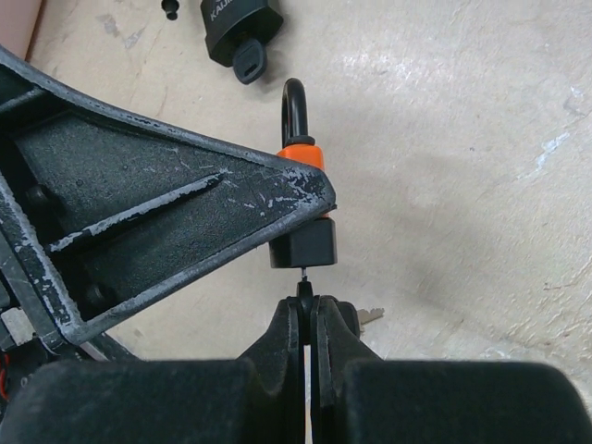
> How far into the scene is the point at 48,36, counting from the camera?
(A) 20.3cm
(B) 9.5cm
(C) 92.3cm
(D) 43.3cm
(D)
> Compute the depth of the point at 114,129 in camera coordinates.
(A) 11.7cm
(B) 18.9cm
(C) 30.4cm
(A)
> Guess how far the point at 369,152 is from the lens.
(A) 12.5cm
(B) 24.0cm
(B)
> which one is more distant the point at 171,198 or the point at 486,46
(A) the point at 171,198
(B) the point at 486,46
(B)
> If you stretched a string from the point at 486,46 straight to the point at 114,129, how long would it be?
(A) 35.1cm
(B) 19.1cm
(B)
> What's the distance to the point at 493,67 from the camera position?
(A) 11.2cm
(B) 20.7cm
(B)
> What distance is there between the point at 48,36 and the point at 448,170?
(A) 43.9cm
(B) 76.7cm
(A)
